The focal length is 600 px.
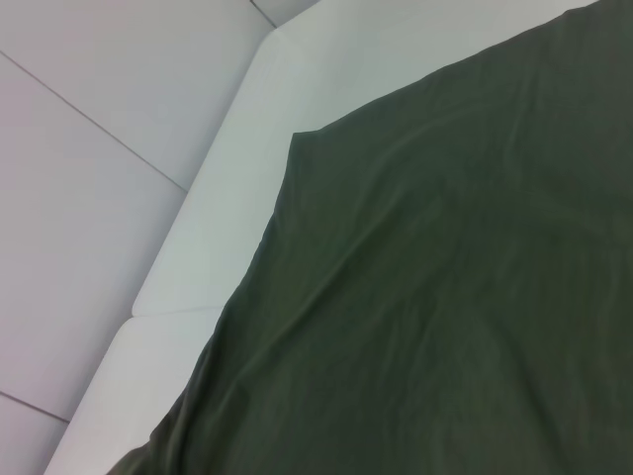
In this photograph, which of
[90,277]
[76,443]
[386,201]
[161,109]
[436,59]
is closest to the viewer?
[386,201]

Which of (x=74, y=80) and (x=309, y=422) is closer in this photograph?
(x=309, y=422)

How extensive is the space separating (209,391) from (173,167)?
0.468m

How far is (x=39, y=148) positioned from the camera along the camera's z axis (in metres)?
0.821

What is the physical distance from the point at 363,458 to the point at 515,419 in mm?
116

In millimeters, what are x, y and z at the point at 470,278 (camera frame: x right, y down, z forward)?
(111, 29, 451)

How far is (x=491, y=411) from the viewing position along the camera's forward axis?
1.245ft

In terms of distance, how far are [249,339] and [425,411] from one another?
0.237 m

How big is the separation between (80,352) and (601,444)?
0.693 metres

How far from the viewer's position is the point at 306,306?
562 millimetres

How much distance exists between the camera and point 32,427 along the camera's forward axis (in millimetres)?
775

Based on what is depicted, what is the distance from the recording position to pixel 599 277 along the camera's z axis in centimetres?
38.1

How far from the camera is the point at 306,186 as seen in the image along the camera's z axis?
2.291ft

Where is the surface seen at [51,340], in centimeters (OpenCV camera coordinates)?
(-35.8, 13.4, 80.1)

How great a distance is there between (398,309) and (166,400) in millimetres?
307

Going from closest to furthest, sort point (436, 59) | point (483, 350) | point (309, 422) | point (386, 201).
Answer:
point (483, 350)
point (309, 422)
point (386, 201)
point (436, 59)

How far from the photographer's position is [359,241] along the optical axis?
56.4cm

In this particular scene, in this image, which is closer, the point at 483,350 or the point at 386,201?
the point at 483,350

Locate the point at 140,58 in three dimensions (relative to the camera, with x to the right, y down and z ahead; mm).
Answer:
(-280, -279, 931)

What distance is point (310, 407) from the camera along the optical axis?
490 mm

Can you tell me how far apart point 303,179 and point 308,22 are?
15.93 inches

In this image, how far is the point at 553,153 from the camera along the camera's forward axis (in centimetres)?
46.6

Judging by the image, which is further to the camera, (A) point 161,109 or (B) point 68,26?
(A) point 161,109
